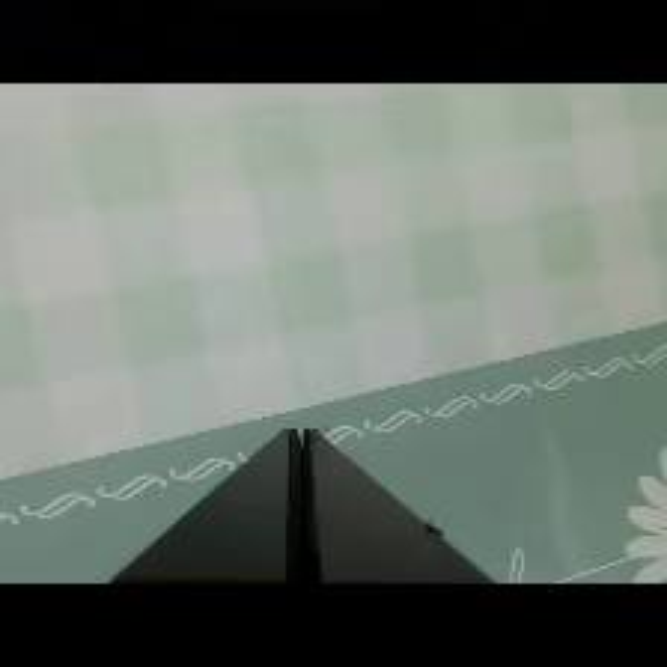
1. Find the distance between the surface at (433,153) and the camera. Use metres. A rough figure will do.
Roughly 0.39 metres.
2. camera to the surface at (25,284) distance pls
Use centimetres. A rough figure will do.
It's about 33 centimetres away.
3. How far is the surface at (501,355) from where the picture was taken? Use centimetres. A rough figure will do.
Roughly 40 centimetres from the viewpoint.
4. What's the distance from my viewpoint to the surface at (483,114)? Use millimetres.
I'd estimate 400 millimetres.
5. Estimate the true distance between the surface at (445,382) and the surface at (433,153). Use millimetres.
roughly 126 millimetres
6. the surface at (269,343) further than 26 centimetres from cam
yes
